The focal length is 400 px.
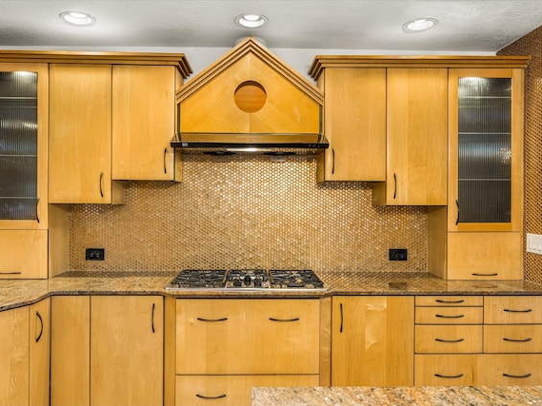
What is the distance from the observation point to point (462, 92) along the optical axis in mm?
2793

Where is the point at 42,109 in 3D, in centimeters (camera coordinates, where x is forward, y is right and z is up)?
(265, -152, 62)

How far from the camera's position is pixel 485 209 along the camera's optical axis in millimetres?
2795

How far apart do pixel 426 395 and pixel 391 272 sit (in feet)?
6.71

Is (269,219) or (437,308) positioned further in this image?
(269,219)

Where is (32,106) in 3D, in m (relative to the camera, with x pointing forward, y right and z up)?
(2.66, -1.59, 0.65)

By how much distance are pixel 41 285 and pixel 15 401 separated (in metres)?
0.67

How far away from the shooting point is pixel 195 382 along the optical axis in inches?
93.3

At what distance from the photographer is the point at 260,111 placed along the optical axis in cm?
268

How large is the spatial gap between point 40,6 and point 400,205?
2.64m

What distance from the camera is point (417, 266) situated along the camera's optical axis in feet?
10.2

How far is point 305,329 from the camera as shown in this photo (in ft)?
7.89

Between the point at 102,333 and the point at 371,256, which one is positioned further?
the point at 371,256

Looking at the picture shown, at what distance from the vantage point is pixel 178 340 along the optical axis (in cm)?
237

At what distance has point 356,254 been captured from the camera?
3089 millimetres

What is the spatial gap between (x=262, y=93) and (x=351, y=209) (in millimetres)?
1090

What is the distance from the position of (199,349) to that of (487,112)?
8.01 feet

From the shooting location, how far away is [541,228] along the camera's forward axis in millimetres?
2650

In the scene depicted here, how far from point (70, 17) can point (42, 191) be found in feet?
3.72

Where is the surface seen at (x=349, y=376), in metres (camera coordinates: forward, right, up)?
(2.43, 0.47, -1.04)
